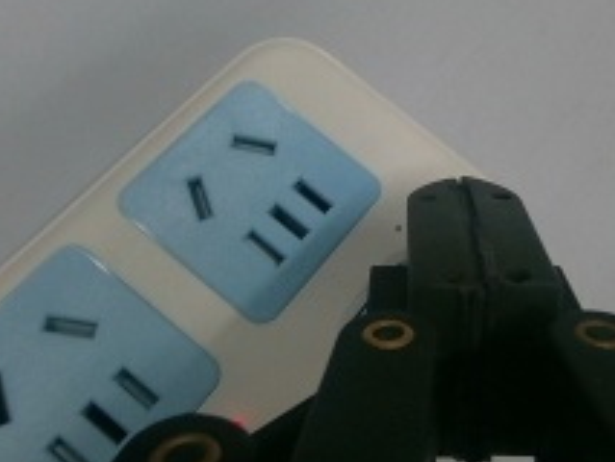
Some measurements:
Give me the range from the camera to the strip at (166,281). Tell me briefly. The depth of the strip at (166,281) is 10.7 centimeters.
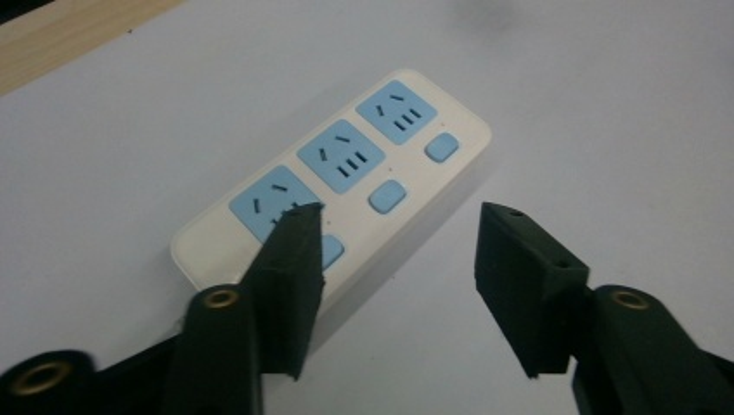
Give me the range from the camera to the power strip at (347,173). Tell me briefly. The depth of the power strip at (347,173) is 18.8 centimeters.
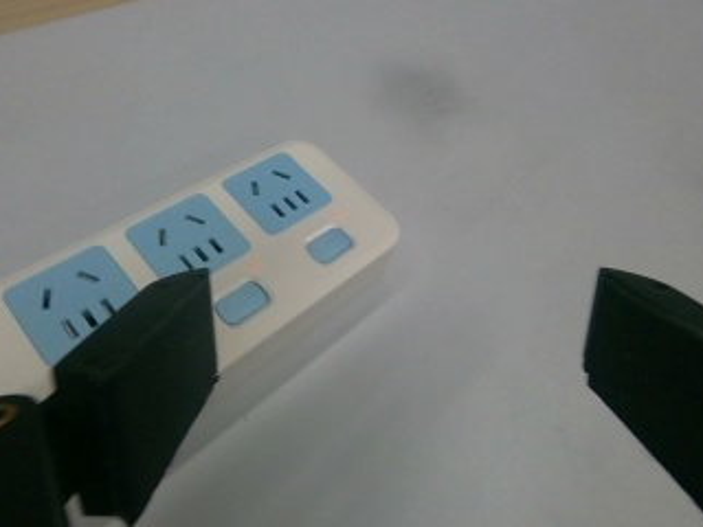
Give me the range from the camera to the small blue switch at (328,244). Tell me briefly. The depth of the small blue switch at (328,244) is 18.7 centimeters.
